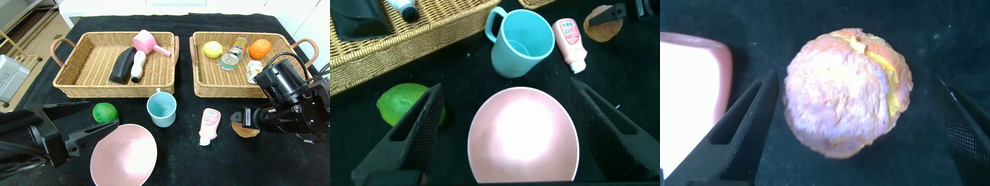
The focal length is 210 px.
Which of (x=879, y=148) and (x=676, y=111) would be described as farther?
(x=879, y=148)

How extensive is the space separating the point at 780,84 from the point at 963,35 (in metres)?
0.13

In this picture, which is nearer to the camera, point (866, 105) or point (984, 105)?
point (866, 105)

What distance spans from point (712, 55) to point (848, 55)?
0.265 ft

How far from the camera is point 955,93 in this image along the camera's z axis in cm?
10.3

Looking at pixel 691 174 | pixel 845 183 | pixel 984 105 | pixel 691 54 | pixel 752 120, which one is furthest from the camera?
pixel 845 183

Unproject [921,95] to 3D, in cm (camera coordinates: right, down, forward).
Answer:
(7.0, 0.2, 14.7)

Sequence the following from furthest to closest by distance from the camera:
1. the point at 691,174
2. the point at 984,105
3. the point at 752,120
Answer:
1. the point at 984,105
2. the point at 752,120
3. the point at 691,174

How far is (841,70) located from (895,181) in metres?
0.12

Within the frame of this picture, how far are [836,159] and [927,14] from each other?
0.12 m

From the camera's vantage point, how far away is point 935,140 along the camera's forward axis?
0.16m

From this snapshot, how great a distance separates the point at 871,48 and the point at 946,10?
0.205 feet

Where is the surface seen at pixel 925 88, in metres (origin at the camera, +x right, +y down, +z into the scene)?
(0.072, -0.003, 0.145)

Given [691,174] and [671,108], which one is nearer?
[691,174]

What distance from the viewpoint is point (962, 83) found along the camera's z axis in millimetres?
142

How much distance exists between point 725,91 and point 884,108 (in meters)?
0.10

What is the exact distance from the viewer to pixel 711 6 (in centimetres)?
13.2

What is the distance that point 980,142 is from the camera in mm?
78

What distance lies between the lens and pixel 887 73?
10.4 centimetres

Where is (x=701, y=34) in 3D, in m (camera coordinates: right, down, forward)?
(-0.080, -0.038, 0.140)

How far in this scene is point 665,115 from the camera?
134 mm

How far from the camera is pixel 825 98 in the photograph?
0.305 feet

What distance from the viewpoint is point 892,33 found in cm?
13.0
